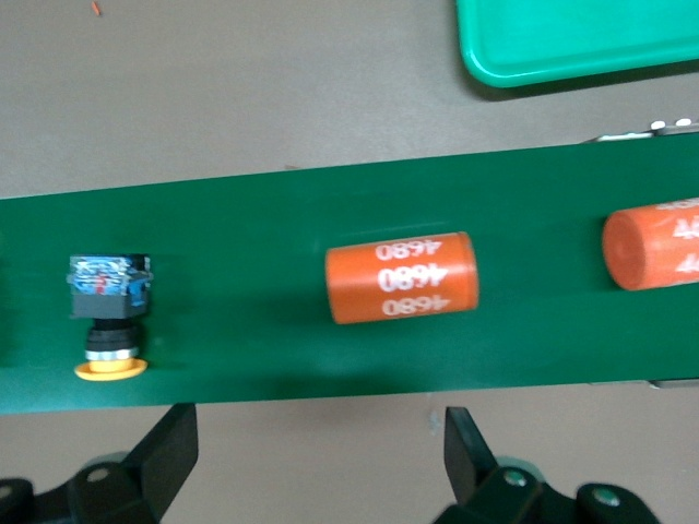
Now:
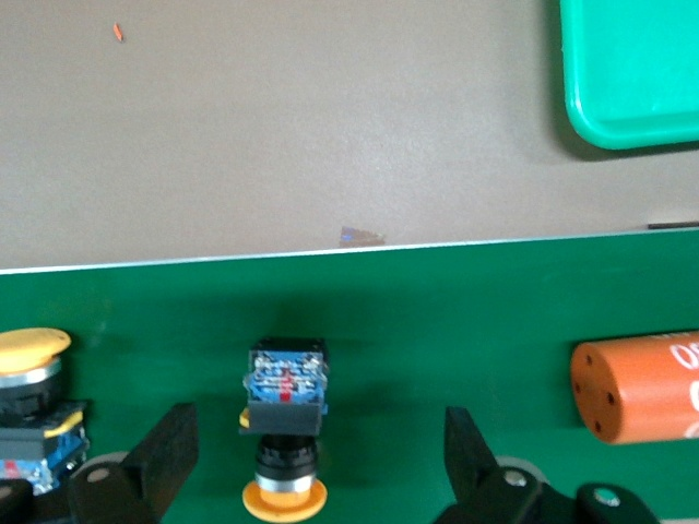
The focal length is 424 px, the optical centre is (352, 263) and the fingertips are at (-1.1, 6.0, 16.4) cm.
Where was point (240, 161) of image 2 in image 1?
[198, 112]
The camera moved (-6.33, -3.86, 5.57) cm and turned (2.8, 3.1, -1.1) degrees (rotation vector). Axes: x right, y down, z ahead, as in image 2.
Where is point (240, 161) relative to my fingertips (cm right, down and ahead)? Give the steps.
Match in image 1: (198, 112)
Lens distortion: small
Corrected for the turn = (198, 112) rotated by (-2.8, -3.1, 1.1) degrees = (177, 129)
Disparity in x = 177 - 240 = -63 px
Pixels from centre = 177 - 352 = -175 px
Depth = (focal length * move right - pixels from centre * move ahead) / disparity = (424 * (-6.33) - (-175) * 5.57) / (-63) = (-2683.92 - (-974.75)) / (-63) = -1709.17 / (-63) = 27.1 cm
Right of the camera = (x - centre x) * depth / focal length = (240 - 352) * 27.1 / 424 = -7.2 cm
Down from the camera = (y - centre y) * depth / focal length = (161 - 263) * 27.1 / 424 = -6.5 cm
Offset = (right, down, depth) - fingertips = (-7.2, -6.5, 27.1) - (-1.1, 6.0, 16.4) = (-6.1, -12.5, 10.7) cm
Between the fingers? no
